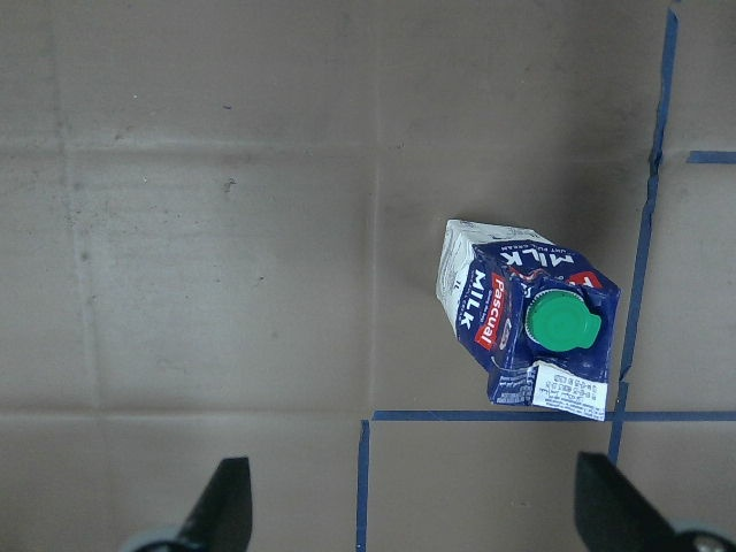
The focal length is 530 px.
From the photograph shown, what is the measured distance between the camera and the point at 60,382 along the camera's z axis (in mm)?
471

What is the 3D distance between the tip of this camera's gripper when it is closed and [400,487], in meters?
0.373

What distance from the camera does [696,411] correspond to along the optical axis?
1.614ft

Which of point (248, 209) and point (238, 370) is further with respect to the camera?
point (238, 370)

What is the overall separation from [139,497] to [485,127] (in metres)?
0.456

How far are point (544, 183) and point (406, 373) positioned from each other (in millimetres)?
201

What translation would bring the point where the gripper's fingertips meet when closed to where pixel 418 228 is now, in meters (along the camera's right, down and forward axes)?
(0.028, -0.099, 0.286)

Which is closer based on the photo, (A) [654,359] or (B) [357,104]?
(B) [357,104]

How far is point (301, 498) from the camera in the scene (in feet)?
1.658

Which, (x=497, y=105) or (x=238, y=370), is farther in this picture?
(x=238, y=370)

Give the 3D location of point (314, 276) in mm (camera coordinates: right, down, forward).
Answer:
(-47, -1, 454)

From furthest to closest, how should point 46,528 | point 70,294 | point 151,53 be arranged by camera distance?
point 46,528, point 70,294, point 151,53

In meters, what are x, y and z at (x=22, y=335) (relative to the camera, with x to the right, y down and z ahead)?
(-0.300, 0.050, 0.459)

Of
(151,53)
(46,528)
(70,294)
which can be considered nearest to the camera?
(151,53)

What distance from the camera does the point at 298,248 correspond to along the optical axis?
1.470 feet

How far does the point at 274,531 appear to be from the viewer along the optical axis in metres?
0.515

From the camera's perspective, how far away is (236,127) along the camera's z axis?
1.387ft

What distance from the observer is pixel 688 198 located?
444 mm

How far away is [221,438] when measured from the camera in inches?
19.21

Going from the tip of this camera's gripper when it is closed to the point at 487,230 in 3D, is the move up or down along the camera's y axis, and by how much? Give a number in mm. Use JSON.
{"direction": "up", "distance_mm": 94}

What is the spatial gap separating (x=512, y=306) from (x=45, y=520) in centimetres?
49.3

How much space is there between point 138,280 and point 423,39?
303 mm

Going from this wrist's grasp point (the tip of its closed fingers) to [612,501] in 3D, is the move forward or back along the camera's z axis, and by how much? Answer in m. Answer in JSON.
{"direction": "back", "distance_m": 0.038}

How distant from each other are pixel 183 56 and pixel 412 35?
0.579ft

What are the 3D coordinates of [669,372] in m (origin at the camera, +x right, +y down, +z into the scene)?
(0.272, 0.085, 0.482)

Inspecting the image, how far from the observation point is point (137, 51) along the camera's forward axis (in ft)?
1.337

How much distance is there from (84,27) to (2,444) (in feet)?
1.217
